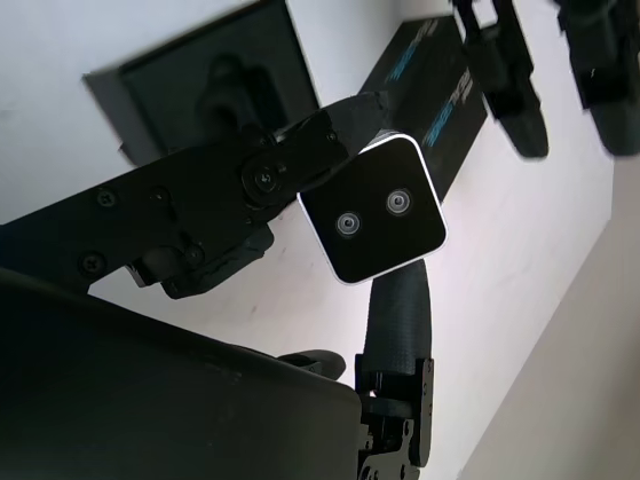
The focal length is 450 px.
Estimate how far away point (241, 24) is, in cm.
18.5
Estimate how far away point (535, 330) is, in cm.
68.4
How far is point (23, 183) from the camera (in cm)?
18.2
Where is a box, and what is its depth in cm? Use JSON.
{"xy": [435, 97], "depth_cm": 31.4}
